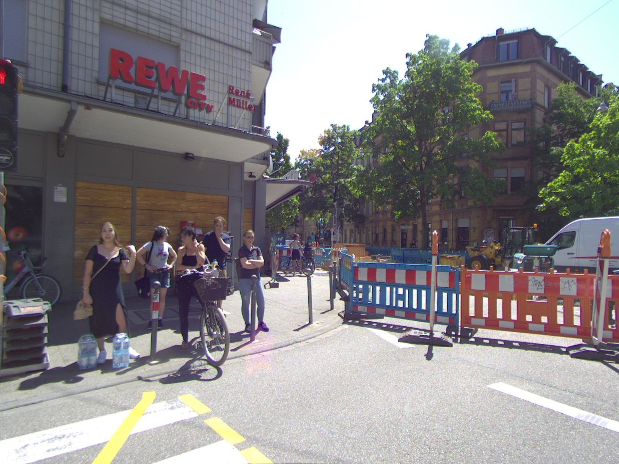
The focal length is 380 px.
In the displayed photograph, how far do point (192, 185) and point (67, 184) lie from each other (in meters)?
2.74

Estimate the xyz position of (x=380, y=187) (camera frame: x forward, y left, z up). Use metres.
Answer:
(33.05, -6.13, 3.66)

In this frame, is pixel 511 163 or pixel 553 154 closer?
pixel 553 154

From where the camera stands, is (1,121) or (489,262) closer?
(1,121)

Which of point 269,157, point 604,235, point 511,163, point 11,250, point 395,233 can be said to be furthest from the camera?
point 395,233

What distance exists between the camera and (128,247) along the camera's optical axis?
15.7ft

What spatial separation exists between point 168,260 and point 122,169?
3.46 m

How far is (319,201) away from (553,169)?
28234 mm

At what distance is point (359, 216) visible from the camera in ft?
170

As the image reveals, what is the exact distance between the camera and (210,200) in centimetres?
986

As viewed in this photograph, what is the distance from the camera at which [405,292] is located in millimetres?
10822

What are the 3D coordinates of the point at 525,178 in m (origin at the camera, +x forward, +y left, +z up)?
(36.01, -20.01, 4.77)

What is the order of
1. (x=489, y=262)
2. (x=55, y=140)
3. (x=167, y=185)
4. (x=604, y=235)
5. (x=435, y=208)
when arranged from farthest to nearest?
1. (x=435, y=208)
2. (x=489, y=262)
3. (x=604, y=235)
4. (x=167, y=185)
5. (x=55, y=140)

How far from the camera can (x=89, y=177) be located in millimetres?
8079

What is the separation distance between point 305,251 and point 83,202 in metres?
9.07

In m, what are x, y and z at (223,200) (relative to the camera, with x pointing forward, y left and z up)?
(10.08, 2.31, 0.82)

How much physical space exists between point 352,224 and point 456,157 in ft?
106

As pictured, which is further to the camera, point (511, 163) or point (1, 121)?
point (511, 163)

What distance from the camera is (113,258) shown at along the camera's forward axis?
15.2 ft

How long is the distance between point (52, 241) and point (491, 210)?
31.9 m

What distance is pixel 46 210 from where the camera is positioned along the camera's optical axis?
7.61 meters

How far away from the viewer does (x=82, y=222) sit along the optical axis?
7935mm

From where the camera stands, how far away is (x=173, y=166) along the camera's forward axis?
925cm
